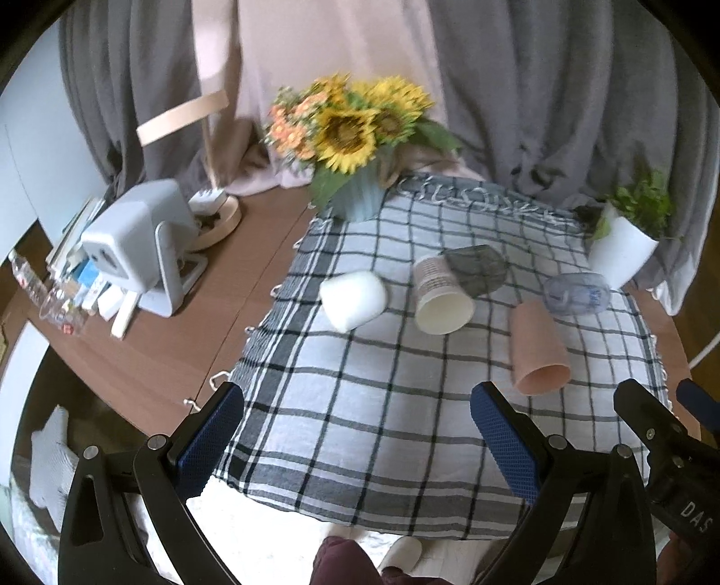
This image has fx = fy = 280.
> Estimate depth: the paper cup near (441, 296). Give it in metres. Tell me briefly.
0.312 m, roughly.
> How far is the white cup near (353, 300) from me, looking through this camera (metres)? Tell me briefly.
Maybe 0.328 m.
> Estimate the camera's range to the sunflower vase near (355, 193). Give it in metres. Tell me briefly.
0.463 m.
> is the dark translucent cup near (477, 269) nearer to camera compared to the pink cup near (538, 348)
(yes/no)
No
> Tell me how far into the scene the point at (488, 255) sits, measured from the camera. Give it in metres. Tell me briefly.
About 0.376 m.
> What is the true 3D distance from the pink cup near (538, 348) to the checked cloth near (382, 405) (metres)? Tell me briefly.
Straight line: 0.192 m.
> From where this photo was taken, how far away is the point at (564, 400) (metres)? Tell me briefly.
That's 0.278 m.
